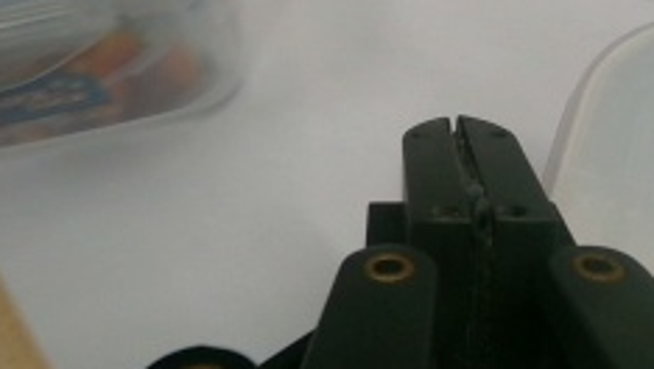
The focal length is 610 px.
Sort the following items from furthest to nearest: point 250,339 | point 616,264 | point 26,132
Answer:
point 26,132 → point 250,339 → point 616,264

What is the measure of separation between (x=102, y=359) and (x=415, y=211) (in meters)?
0.12

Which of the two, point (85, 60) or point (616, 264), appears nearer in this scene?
point (616, 264)

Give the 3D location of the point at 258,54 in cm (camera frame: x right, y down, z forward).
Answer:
(-2.3, -4.5, 21.3)

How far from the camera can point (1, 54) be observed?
16.4cm

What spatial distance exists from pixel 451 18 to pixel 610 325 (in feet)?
0.53

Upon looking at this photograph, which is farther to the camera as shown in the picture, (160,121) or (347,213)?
(160,121)

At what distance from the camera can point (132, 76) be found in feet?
0.60

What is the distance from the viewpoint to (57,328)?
0.588 feet

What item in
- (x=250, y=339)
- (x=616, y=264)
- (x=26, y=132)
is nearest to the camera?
(x=616, y=264)

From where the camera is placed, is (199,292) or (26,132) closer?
(199,292)

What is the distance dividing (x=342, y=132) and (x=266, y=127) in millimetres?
25

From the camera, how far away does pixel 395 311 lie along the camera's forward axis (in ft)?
0.22

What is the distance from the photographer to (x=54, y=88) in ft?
0.59

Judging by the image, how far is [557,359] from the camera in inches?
2.78

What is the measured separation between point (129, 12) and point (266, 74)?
5.8 cm

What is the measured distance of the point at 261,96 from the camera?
0.20m

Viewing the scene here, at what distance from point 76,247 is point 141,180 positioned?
0.03 metres

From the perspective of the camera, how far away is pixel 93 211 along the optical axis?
195mm

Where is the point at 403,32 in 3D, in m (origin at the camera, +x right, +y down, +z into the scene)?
(0.027, -0.053, 0.205)

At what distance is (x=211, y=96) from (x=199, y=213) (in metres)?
0.04

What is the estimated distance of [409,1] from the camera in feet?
0.69

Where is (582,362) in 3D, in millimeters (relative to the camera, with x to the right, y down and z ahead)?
(26, 18, 60)
